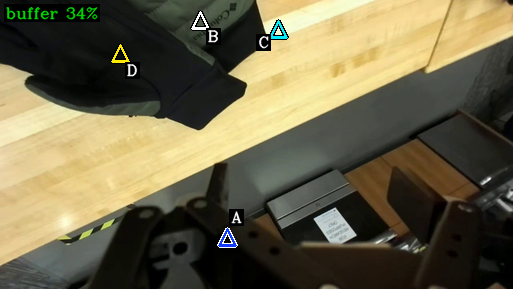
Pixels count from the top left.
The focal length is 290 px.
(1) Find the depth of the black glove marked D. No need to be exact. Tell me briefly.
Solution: Maybe 26 cm.
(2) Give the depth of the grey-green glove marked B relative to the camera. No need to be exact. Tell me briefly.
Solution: Close to 27 cm.
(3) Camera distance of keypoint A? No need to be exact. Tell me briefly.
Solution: Keypoint A sits about 9 cm away.
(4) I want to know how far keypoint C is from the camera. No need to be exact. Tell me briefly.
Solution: 36 cm or so.
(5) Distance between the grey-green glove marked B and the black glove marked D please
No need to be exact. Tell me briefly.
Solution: About 8 cm.
